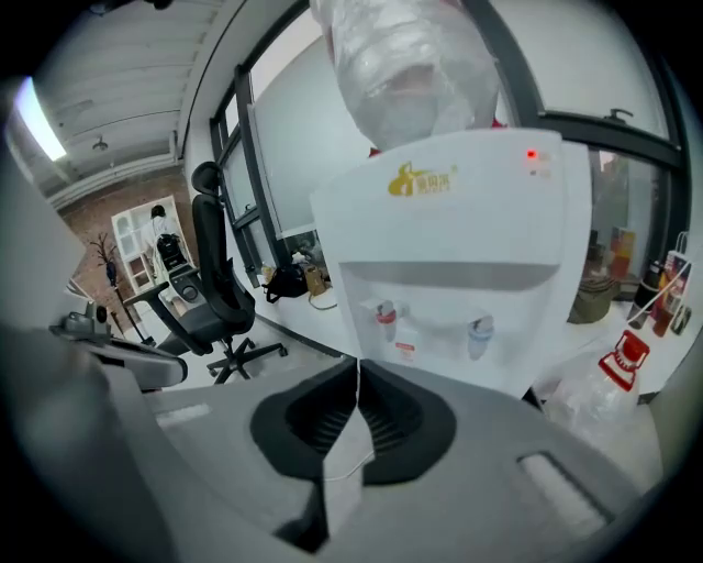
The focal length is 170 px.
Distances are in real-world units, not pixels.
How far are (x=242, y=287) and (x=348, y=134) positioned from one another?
101.4cm

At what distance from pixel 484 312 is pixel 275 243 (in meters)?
1.52

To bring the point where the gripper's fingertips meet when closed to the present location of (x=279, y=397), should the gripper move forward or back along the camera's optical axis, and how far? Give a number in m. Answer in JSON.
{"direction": "back", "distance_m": 0.054}

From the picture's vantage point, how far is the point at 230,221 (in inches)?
68.15

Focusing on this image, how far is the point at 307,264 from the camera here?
1.14m

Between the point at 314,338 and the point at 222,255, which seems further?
the point at 314,338

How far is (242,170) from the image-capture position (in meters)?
1.32

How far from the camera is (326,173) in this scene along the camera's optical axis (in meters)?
0.88

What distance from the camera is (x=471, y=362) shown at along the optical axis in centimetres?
20.1

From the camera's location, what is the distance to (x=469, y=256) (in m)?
0.13

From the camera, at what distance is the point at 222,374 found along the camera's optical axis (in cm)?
79.6

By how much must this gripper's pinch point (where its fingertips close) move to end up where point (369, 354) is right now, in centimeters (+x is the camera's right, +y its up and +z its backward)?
(3.5, -9.2, -18.9)

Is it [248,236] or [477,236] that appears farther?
[248,236]

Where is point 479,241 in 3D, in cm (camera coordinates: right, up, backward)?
(10.4, 3.0, -11.9)

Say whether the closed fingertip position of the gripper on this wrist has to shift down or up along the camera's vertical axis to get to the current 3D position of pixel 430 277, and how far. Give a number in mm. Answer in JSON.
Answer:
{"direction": "up", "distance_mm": 53}

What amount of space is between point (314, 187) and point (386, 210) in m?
1.01

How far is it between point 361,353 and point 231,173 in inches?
89.18

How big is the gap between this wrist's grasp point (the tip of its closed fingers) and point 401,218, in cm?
12.8

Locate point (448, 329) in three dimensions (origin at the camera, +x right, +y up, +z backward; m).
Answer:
(0.130, -0.071, -0.207)

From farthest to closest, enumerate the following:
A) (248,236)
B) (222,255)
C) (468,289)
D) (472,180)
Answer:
1. (248,236)
2. (222,255)
3. (468,289)
4. (472,180)

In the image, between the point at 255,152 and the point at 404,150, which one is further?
the point at 255,152

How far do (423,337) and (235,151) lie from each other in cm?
217.7

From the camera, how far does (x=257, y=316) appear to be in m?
1.64

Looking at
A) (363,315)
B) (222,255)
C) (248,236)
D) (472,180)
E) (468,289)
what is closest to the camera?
(472,180)

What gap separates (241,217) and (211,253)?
4.135 feet

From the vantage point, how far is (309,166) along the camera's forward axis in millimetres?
925

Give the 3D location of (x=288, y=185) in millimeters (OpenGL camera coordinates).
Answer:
(-492, 685, -1092)
